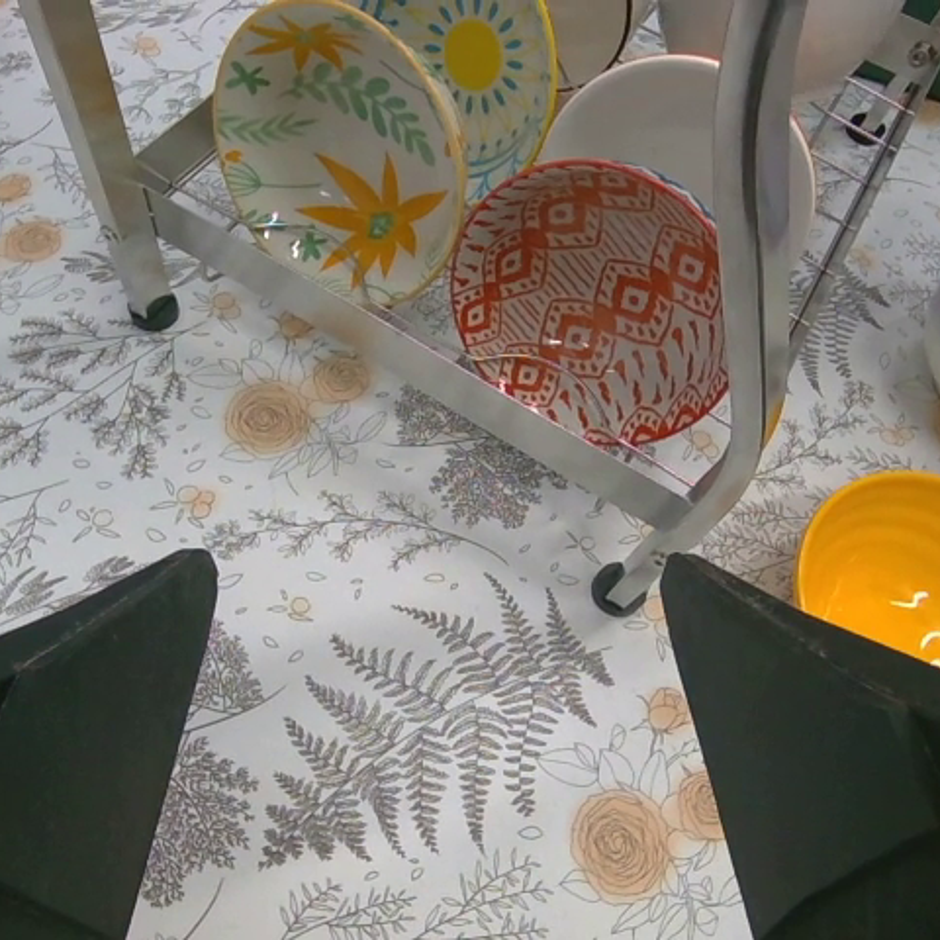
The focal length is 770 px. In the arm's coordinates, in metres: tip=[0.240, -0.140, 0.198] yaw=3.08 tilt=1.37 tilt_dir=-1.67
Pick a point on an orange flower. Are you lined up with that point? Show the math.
Orange flower: at (378, 220)
Spot straight below the gripper: (376, 731)
Error right in the picture ~ -0.013 m
Error up in the picture ~ 0.218 m
Picture right, in the arm's axes = (cos(yaw), sin(yaw)) = (cos(3.08), sin(3.08)) = (-0.998, 0.062)
Picture up, in the arm's axes = (-sin(yaw), cos(yaw)) = (-0.062, -0.998)
Move = error right * picture right + error up * picture up = -0.013 * (-0.998, 0.062) + 0.218 * (-0.062, -0.998) = (-0.001, -0.218) m
Goal = tip + move = (0.240, -0.140) + (-0.001, -0.218) = (0.239, -0.358) m
Length of the move = sqrt((-0.001)**2 + (-0.218)**2) = 0.218 m
Lined up (within 0.02 m)? 0.218 >= 0.02, so no
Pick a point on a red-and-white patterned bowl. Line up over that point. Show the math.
Red-and-white patterned bowl: at (584, 265)
Spot straight below the gripper: (376, 731)
Error right in the picture ~ 0.072 m
Error up in the picture ~ 0.172 m
Picture right, in the arm's axes = (cos(yaw), sin(yaw)) = (cos(3.08), sin(3.08)) = (-0.998, 0.062)
Picture up, in the arm's axes = (-sin(yaw), cos(yaw)) = (-0.062, -0.998)
Move = error right * picture right + error up * picture up = 0.072 * (-0.998, 0.062) + 0.172 * (-0.062, -0.998) = (-0.083, -0.167) m
Goal = tip + move = (0.240, -0.140) + (-0.083, -0.167) = (0.157, -0.307) m
Length of the move = sqrt((-0.083)**2 + (-0.167)**2) = 0.186 m
Lined up to begin with (within 0.02 m)? 0.186 >= 0.02, so no
